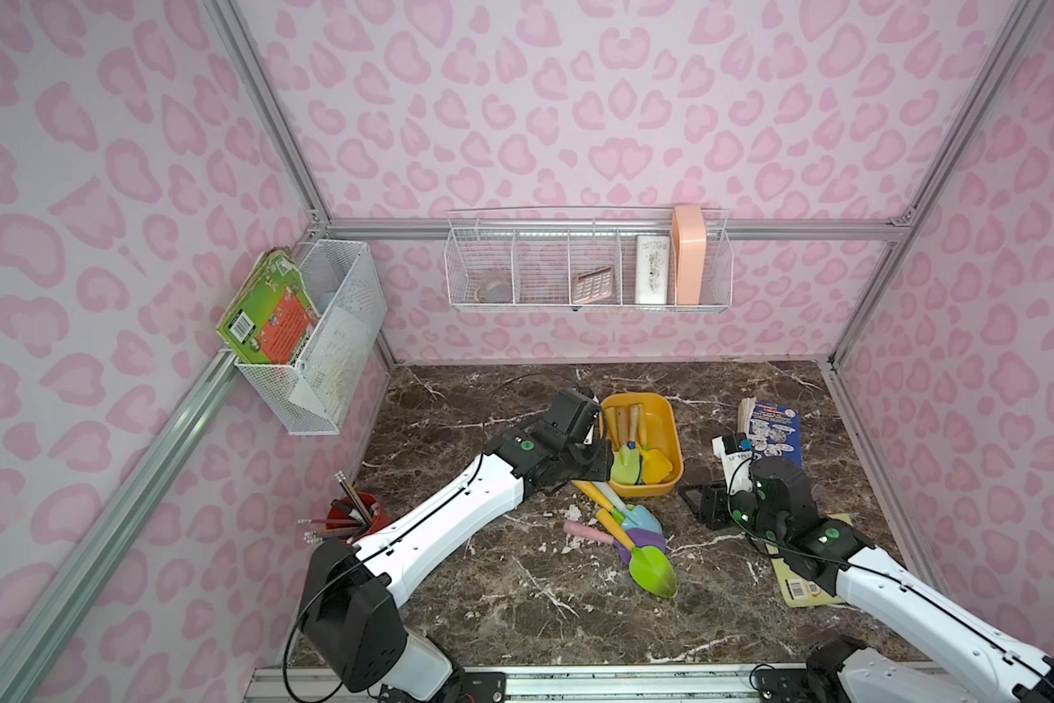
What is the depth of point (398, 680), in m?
0.55
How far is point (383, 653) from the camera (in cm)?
44.6
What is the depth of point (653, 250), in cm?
93.5
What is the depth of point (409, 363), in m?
1.27
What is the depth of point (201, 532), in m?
0.69
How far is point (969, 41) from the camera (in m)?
0.75
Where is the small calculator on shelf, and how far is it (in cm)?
(597, 284), 96.4 cm
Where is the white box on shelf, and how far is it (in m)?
(652, 252), 0.935 m
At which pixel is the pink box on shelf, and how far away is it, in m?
(689, 236), 0.826 m
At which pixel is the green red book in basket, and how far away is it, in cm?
(272, 316), 73.3 cm
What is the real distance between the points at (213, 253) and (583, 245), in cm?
63.3
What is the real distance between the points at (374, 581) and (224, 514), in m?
0.48
